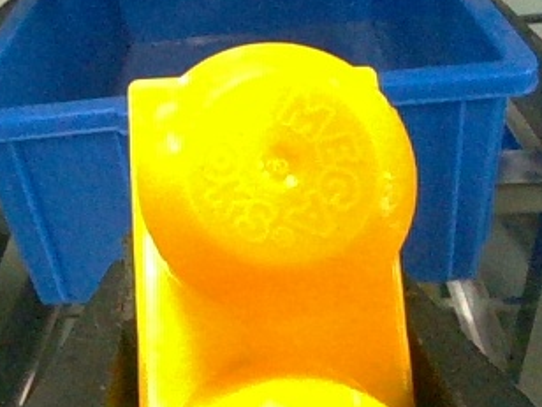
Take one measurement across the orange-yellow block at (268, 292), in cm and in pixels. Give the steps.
Physical size ≈ 2.8 cm
Edge pixels: (134, 297), (401, 288)
Apparent size = √((401 - 134)² + (297 - 288)²) = 267 px
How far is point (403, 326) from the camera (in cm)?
7.4
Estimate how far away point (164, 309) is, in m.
0.076
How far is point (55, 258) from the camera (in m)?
0.489
